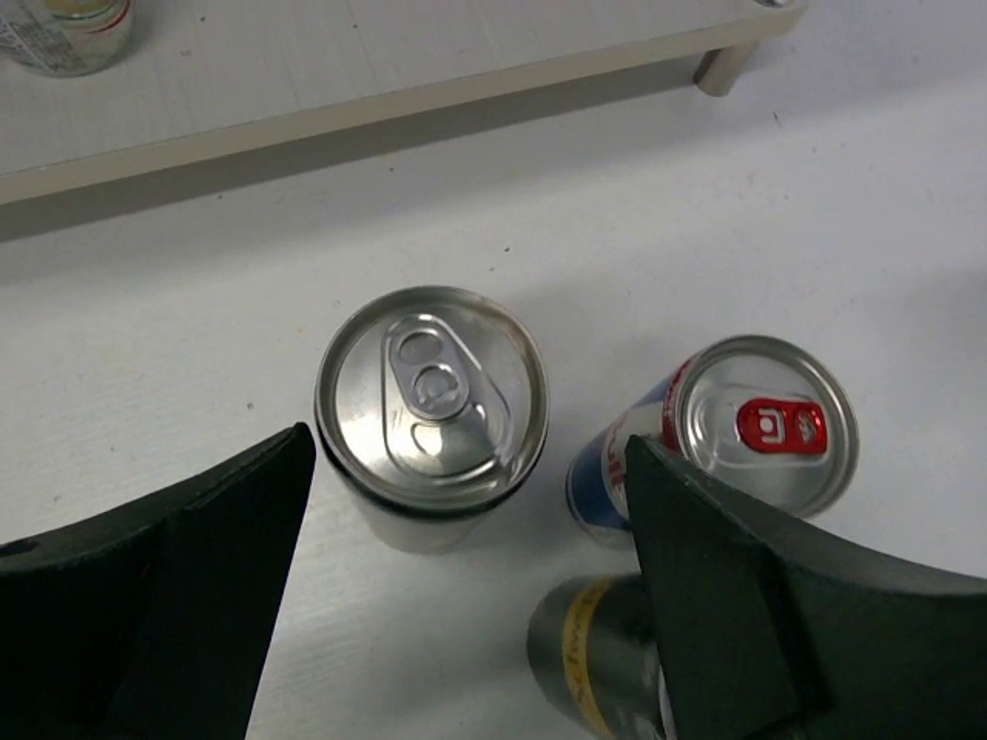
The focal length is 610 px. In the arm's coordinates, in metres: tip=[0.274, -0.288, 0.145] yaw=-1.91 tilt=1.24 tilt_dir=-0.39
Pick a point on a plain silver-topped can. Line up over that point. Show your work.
Plain silver-topped can: at (432, 401)
Going straight down, the gripper lands at: (467, 445)
Offset right in the image: about -0.010 m
Offset up in the image: about 0.006 m
Image right, in the arm's axes = (cos(yaw), sin(yaw)) = (cos(-1.91), sin(-1.91)) = (-0.333, -0.943)
Image up, in the arm's axes = (-sin(yaw), cos(yaw)) = (0.943, -0.333)
Move = offset right * image right + offset up * image up = -0.010 * (-0.333, -0.943) + 0.006 * (0.943, -0.333) = (0.009, 0.007) m
Target = tip + move = (0.274, -0.288) + (0.009, 0.007) = (0.283, -0.281) m
Distance to move = sqrt(0.009^2 + 0.007^2) = 0.011 m
Lined up to begin with (within 0.02 m)? 0.011 < 0.02, so yes
